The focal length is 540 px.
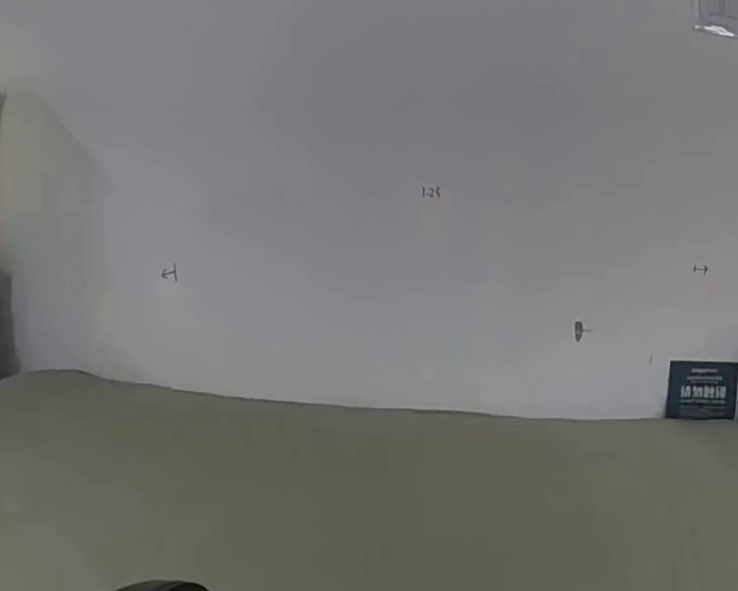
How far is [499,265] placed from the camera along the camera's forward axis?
1115mm

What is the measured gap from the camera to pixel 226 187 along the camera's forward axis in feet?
4.078

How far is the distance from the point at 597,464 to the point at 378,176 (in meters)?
0.737

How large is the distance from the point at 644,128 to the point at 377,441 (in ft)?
2.778

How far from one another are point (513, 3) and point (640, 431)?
0.961 m

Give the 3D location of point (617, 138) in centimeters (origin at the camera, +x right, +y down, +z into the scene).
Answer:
(51.2, -34.7, 102.6)

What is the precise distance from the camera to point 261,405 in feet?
3.811

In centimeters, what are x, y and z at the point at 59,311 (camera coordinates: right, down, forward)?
(-89.4, 3.0, 141.3)

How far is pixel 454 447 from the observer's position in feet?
3.019

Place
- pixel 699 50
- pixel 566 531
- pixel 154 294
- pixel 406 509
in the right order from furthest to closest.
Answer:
pixel 154 294
pixel 699 50
pixel 406 509
pixel 566 531

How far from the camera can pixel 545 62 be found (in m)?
1.044

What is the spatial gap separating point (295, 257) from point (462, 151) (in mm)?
434

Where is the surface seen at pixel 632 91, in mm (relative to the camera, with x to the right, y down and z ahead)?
(541, -455, 1005)

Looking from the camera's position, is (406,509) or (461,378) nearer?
(406,509)

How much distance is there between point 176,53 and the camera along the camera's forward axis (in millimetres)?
1243

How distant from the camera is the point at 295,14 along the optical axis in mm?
1160

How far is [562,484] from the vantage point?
74.9cm

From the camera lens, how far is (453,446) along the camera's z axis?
3.051ft

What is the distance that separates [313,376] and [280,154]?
0.504 meters

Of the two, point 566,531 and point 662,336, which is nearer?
point 566,531

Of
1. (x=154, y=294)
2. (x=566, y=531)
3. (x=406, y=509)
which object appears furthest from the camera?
(x=154, y=294)

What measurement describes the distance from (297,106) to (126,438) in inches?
30.30

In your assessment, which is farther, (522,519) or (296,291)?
(296,291)
